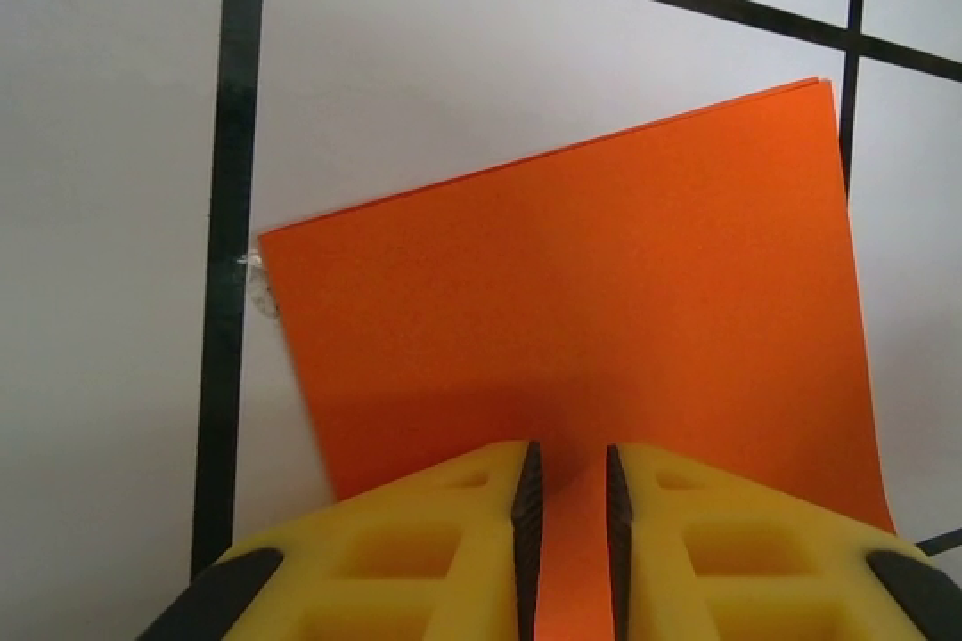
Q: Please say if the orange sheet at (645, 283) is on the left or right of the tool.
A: right
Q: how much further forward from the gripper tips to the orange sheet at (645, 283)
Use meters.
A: 0.021 meters
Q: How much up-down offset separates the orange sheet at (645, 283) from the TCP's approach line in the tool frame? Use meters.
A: up: 0.017 meters
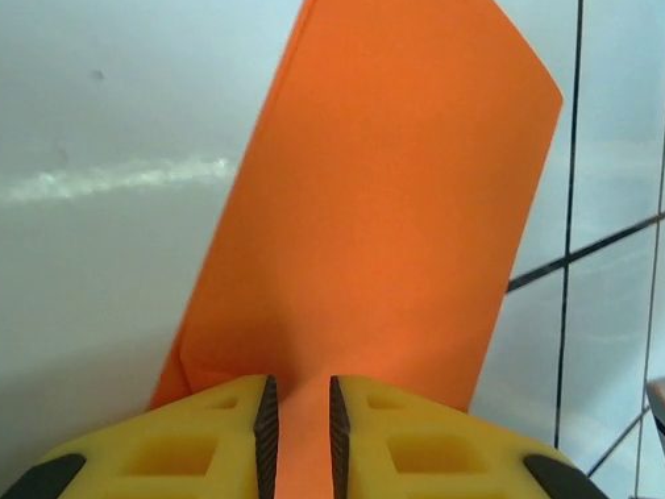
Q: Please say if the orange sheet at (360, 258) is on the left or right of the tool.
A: right
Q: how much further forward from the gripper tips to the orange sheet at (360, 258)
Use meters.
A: 0.024 meters
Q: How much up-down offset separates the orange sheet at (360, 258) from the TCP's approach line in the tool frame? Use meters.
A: up: 0.014 meters
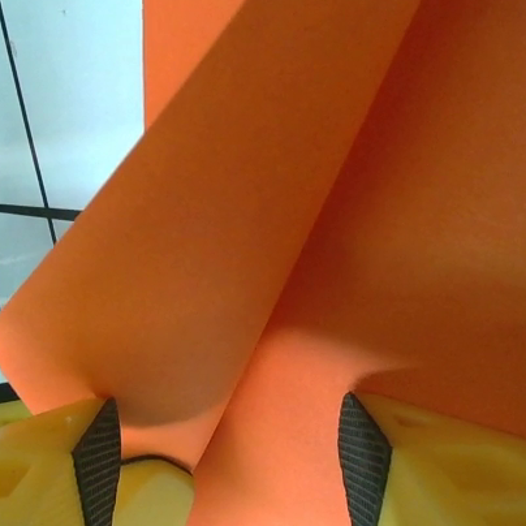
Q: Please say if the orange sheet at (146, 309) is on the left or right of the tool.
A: left
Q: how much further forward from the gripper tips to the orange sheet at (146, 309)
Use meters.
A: 0.006 meters
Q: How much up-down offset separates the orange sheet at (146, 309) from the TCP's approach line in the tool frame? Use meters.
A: up: 0.021 meters
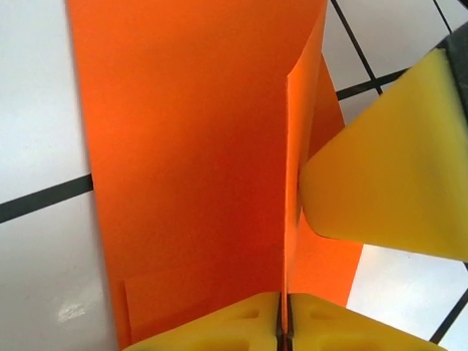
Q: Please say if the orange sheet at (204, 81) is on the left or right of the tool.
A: left
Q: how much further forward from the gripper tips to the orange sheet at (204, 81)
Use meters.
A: 0.053 meters
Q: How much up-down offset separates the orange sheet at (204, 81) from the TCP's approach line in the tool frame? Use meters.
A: up: 0.041 meters
